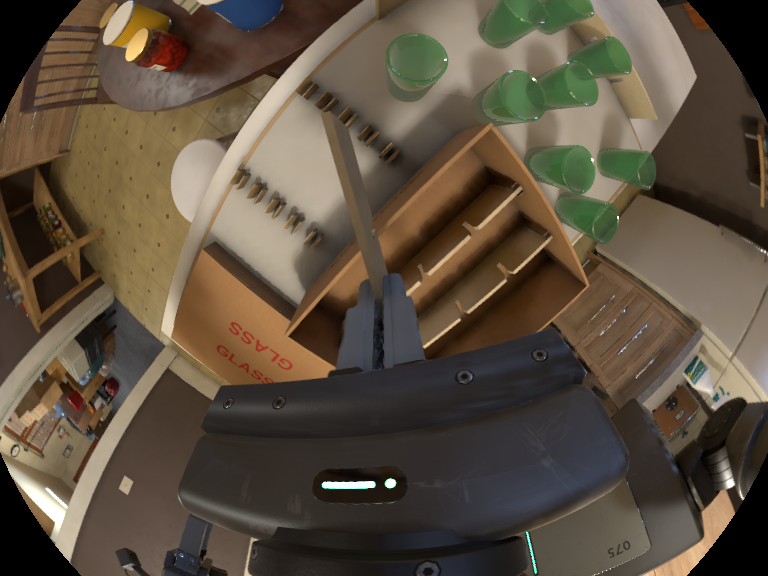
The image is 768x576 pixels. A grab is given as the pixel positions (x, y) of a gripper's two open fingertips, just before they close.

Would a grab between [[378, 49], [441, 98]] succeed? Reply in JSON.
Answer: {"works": true}

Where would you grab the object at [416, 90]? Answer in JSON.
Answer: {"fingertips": [[374, 60], [450, 83]]}

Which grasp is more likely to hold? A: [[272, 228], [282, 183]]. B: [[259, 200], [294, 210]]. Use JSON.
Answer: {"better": "A", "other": "blocked"}

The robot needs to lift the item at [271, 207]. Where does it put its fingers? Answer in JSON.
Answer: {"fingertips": [[267, 221], [289, 191]]}

